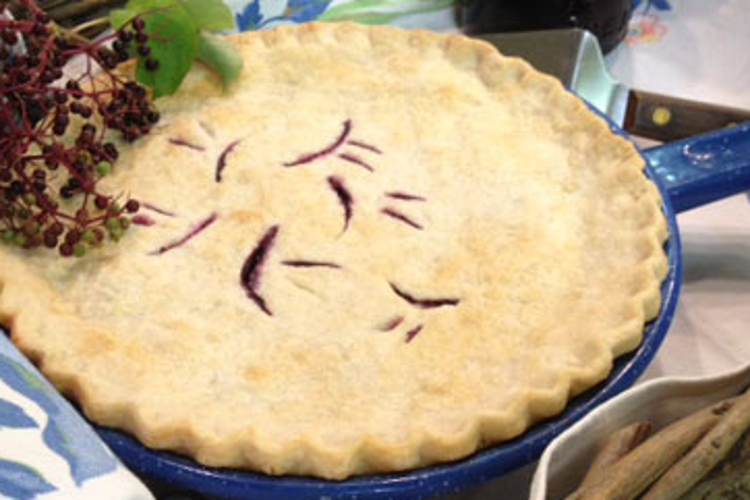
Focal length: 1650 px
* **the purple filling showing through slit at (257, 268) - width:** 0.3 inches
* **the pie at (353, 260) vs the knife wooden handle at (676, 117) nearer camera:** the pie
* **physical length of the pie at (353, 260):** 9.7 inches
